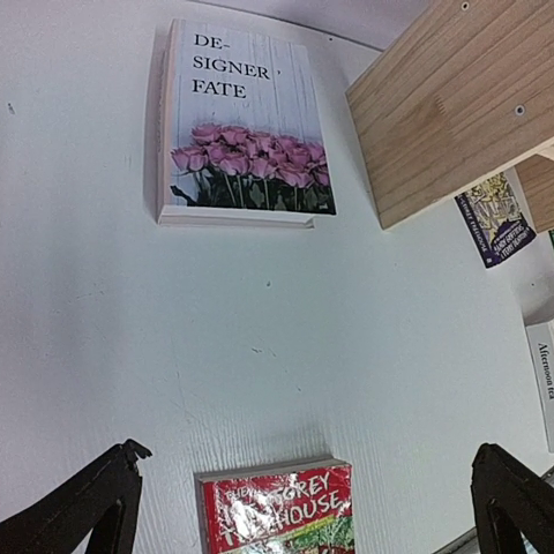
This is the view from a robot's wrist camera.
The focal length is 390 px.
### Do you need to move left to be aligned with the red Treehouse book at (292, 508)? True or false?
True.

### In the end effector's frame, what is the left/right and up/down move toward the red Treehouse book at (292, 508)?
Left: 1.4 cm; down: 21.7 cm.

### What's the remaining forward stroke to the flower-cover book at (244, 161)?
27.6 cm.

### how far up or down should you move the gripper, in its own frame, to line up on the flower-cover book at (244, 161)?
Up: 3.2 cm.

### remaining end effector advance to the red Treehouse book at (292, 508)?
11.5 cm.

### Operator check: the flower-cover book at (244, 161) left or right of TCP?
Left.

